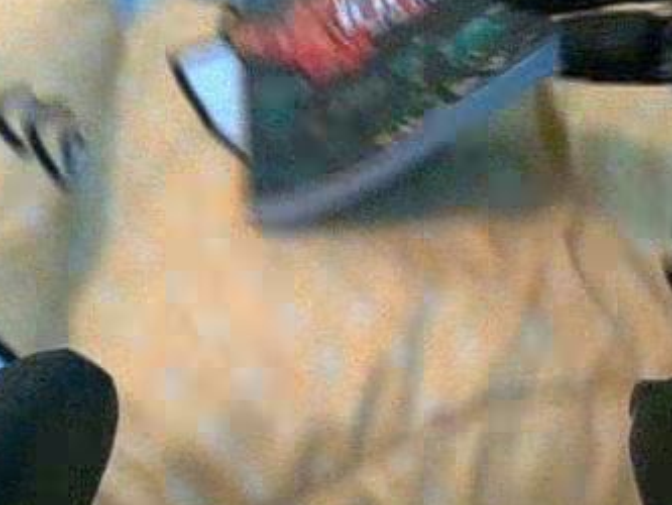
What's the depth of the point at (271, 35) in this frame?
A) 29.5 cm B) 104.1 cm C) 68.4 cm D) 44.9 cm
D)
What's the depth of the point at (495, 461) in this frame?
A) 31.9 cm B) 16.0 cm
A)
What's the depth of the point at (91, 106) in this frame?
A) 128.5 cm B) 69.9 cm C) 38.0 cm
C)
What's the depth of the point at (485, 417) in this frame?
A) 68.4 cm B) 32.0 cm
B)
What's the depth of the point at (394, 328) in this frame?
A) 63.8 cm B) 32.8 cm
B)
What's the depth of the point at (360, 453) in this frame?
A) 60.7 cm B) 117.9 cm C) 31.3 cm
C)
